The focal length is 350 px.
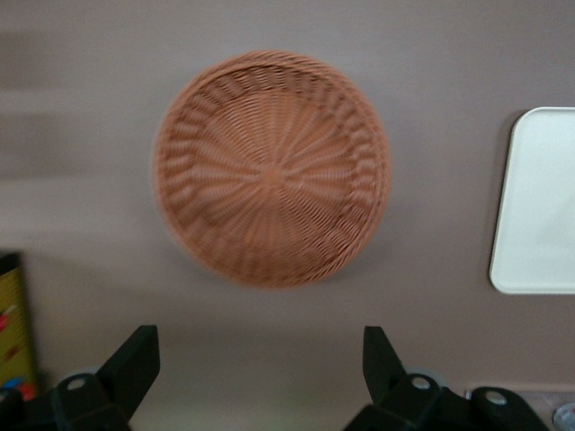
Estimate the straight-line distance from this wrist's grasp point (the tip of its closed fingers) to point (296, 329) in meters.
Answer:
0.40

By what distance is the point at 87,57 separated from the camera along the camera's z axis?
44.7 cm

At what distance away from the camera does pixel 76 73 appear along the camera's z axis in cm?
45.2

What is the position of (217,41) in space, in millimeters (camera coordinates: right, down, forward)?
(-92, -228, 443)

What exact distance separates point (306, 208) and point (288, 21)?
24.2 centimetres

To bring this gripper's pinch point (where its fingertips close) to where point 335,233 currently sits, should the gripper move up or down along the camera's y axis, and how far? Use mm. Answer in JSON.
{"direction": "up", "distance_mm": 35}

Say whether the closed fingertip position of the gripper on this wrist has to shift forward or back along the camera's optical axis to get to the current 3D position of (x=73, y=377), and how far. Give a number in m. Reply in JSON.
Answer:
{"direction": "back", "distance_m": 0.057}

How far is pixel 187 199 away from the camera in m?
0.47

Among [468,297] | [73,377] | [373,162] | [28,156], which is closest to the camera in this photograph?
[73,377]

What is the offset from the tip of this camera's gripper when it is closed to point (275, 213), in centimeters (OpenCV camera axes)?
(-0.8, -6.2, 32.5)

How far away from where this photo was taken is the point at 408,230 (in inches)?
19.82

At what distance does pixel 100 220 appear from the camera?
0.50 metres

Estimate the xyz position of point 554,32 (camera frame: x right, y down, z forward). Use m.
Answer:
(0.336, -0.238, 0.442)

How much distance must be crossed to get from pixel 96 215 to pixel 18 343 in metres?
0.23

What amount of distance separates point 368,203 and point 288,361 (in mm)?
287

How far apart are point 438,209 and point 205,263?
33.4 cm

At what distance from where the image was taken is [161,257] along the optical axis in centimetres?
51.2

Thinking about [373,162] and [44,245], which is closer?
[373,162]

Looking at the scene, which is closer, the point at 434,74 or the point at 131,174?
the point at 434,74

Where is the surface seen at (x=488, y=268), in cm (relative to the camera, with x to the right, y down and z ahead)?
(29.6, 7.2, 51.7)

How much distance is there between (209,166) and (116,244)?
184mm

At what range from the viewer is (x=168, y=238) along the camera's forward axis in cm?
50.5

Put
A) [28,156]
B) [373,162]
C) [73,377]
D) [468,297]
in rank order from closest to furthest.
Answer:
1. [73,377]
2. [373,162]
3. [28,156]
4. [468,297]

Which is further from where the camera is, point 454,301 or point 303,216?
point 454,301

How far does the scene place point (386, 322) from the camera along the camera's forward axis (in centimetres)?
53.8

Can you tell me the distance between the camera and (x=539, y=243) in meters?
0.51

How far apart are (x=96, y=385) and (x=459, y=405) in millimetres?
110
